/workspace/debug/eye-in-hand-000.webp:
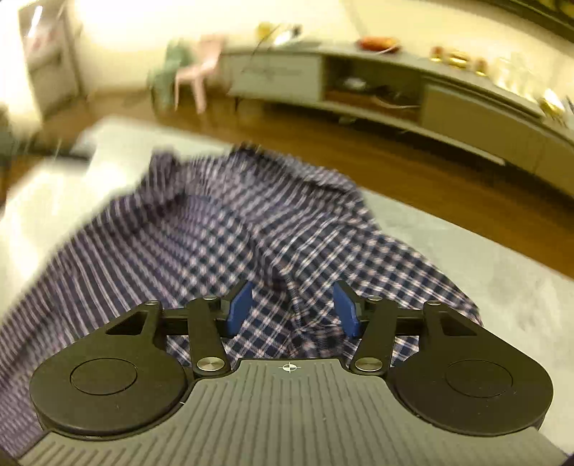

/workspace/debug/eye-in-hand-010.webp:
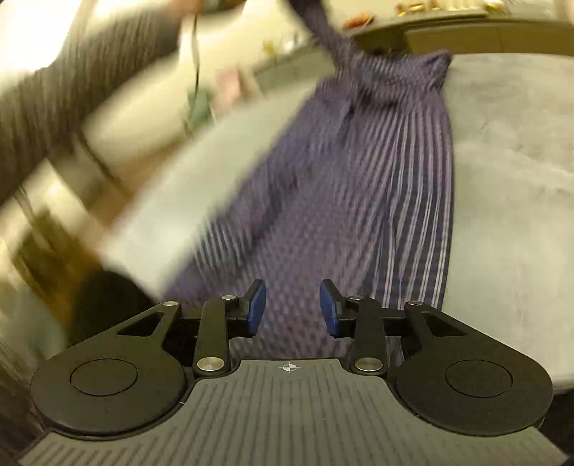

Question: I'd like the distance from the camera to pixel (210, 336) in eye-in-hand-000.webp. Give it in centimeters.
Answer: 7 centimeters from the camera.

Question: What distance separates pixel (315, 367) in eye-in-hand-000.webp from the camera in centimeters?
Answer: Around 6 centimeters.

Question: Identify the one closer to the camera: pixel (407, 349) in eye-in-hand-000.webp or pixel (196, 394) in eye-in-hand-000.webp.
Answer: It's pixel (196, 394) in eye-in-hand-000.webp.

